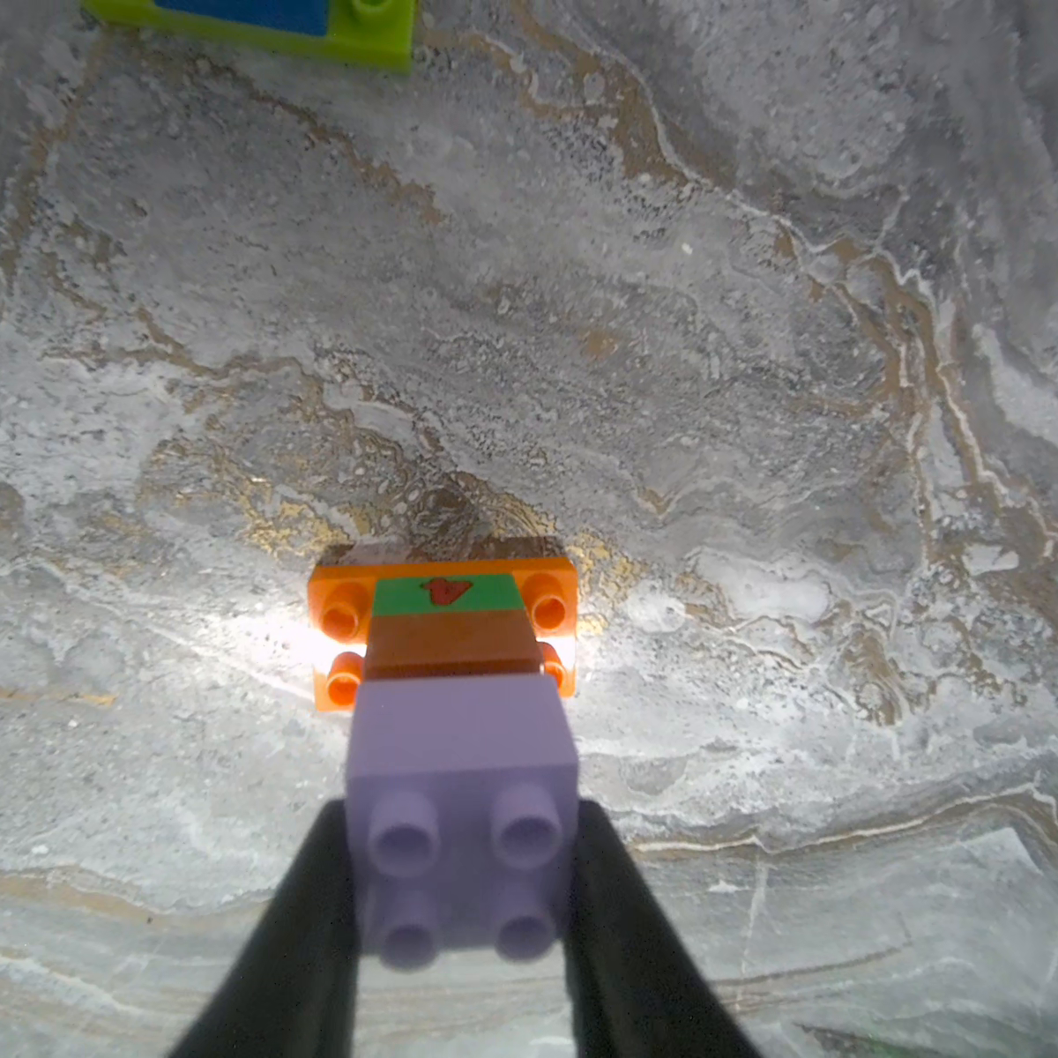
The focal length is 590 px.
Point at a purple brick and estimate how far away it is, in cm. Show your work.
Location: (465, 765)
Edges: (348, 826), (576, 816)
Size in pixels = sqrt((576 - 348)^2 + (826 - 816)^2) = 228 px
Actual size: about 3.0 cm
Depth = focal length * actual size / size in pixels = 590 * 3.0 / 228 = 7.8 cm
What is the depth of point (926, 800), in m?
0.168
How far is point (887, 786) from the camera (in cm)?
16.6
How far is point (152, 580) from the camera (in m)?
0.141
